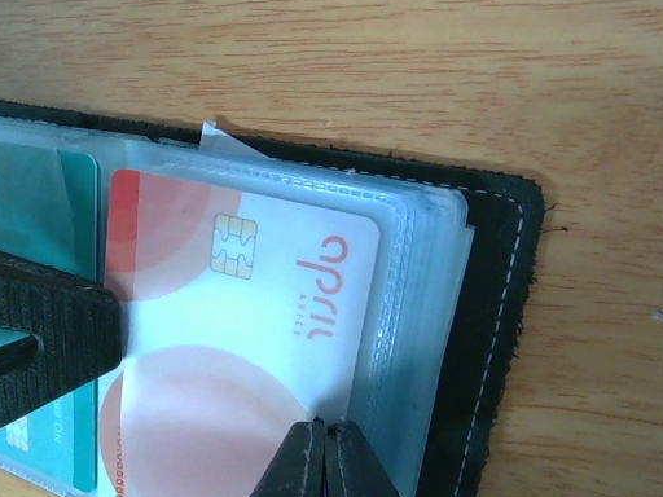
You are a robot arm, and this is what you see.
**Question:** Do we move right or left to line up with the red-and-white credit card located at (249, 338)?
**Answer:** left

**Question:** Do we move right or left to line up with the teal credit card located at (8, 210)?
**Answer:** left

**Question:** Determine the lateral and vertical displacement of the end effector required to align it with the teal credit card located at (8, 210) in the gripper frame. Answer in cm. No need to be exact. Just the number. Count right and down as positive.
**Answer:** [-8, -3]

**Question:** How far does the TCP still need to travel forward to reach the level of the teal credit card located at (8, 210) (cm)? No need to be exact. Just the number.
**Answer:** 4

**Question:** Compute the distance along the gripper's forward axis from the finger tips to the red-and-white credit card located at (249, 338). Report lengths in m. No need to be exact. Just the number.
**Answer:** 0.01

